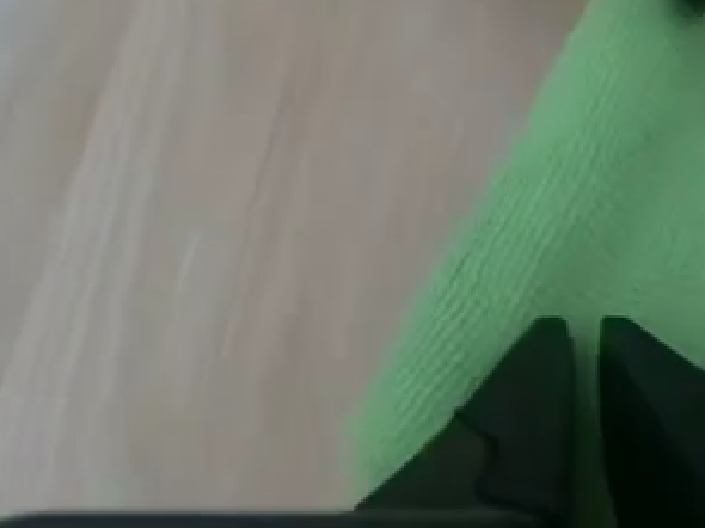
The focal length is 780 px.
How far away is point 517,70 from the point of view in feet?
0.525

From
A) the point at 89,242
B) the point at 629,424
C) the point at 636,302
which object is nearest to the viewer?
the point at 629,424

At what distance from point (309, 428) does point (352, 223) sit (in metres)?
0.041

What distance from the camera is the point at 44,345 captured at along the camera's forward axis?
177mm

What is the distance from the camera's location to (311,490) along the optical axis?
14.4 centimetres

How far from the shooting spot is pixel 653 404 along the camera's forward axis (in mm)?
74

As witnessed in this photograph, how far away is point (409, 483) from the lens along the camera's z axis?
0.207 feet

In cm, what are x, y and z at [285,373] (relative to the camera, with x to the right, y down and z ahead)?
(-1.2, 2.1, 15.4)

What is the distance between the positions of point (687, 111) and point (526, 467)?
81 millimetres

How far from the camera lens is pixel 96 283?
0.178 m

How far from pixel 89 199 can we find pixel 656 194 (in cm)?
12.7

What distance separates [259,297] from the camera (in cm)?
16.2

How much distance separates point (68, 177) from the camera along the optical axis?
0.192m

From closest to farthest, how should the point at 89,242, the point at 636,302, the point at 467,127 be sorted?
1. the point at 636,302
2. the point at 467,127
3. the point at 89,242

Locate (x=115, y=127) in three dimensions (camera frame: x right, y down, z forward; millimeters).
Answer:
(-54, -32, 193)

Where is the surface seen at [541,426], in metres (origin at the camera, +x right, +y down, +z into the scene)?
(0.018, 0.015, 0.071)

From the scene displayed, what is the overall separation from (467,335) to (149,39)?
127 mm

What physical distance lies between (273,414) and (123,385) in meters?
0.033

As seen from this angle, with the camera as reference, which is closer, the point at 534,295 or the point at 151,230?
the point at 534,295

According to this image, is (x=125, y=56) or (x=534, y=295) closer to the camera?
(x=534, y=295)

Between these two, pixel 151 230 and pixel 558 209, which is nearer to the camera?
pixel 558 209

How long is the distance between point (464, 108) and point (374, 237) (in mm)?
34

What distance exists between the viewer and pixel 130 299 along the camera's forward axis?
173mm
